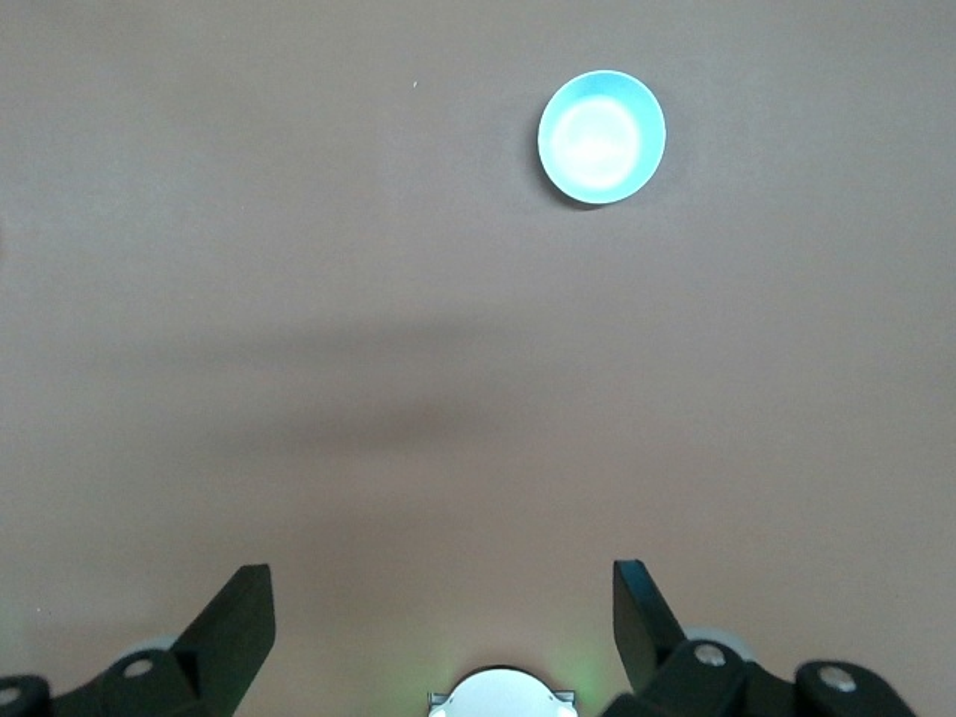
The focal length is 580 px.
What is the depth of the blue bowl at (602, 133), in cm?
53.2
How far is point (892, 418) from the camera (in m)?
0.626
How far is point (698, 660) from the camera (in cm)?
10.2
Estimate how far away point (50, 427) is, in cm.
67.2
